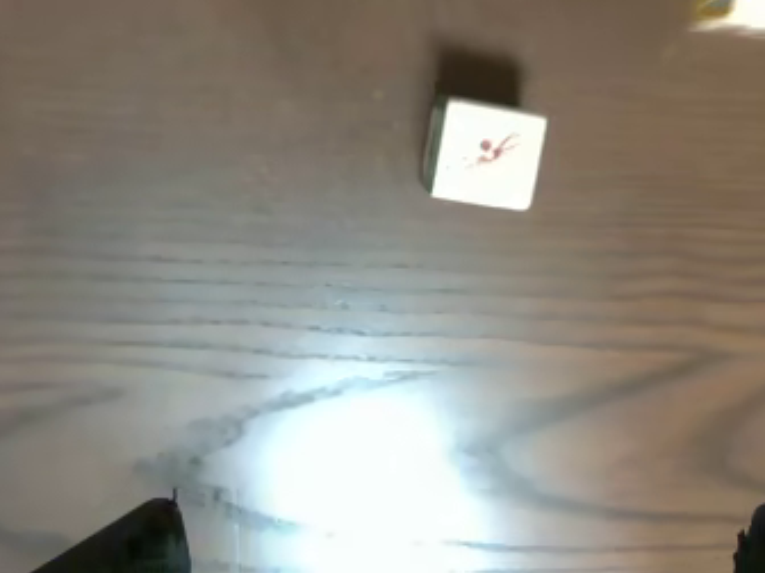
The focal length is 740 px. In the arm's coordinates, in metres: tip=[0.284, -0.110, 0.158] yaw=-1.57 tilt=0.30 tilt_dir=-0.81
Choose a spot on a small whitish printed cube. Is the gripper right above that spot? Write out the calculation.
Small whitish printed cube: at (483, 153)
Where the gripper would land: (355, 259)
Gap right in the image ≈ 0.037 m
Gap up in the image ≈ 0.039 m
Image right, in the arm's axes = (cos(yaw), sin(yaw)) = (cos(-1.57), sin(-1.57)) = (0.001, -1.000)
Image up, in the arm's axes = (-sin(yaw), cos(yaw)) = (1.000, 0.001)
Move = gap right × image right + gap up × image up = 0.037 × (0.001, -1.000) + 0.039 × (1.000, 0.001) = (0.039, -0.037) m
Target = tip + move = (0.284, -0.110) + (0.039, -0.037) = (0.323, -0.147) m
Length of the move = √(0.039² + (-0.037)²) = 0.054 m
Lined up (within 0.02 m)? 0.054 ≥ 0.02, so no
